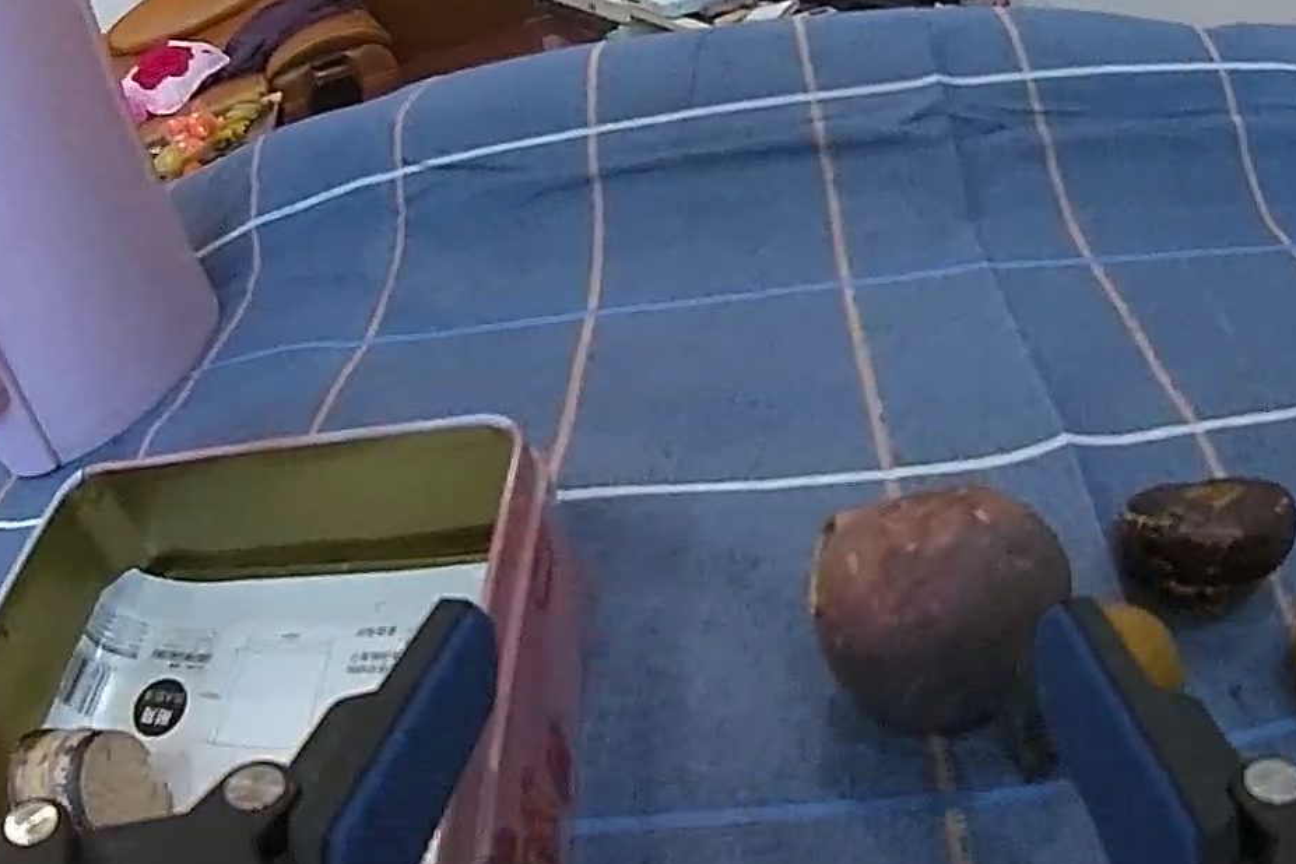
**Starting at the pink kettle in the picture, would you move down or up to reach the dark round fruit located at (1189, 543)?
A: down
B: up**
A

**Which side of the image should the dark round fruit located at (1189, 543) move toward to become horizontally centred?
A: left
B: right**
A

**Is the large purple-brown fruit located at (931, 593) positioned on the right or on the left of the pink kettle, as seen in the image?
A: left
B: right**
B

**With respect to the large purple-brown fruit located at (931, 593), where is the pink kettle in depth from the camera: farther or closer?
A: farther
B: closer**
A

